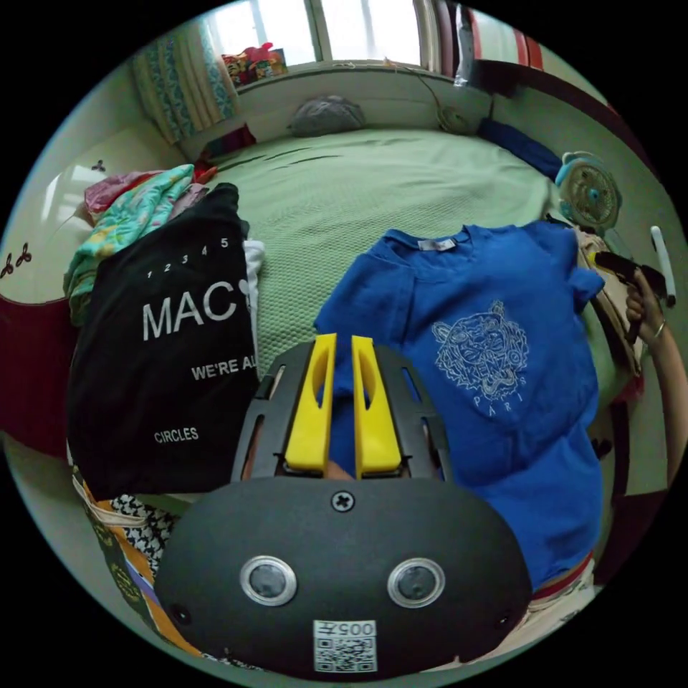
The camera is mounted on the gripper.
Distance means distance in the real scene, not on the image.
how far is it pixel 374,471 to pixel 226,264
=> 24.6 cm
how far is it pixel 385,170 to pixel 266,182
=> 36.9 cm
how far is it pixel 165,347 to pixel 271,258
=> 22.5 cm
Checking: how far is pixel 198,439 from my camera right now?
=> 17.1 cm
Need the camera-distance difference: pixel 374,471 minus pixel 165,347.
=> -10.3 cm
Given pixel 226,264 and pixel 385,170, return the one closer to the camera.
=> pixel 226,264
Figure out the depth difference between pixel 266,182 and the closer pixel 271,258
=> 16.3 cm
